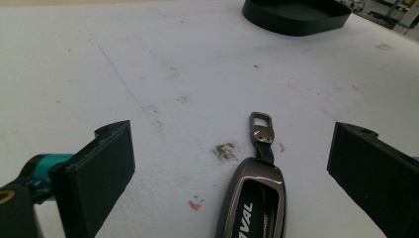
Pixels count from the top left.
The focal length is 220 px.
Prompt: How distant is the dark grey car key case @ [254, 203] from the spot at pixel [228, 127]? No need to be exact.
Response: around 79 mm

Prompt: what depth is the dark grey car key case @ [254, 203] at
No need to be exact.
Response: around 148 mm

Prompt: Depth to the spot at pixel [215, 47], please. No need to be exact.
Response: around 320 mm

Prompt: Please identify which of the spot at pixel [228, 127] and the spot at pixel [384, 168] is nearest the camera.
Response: the spot at pixel [384, 168]

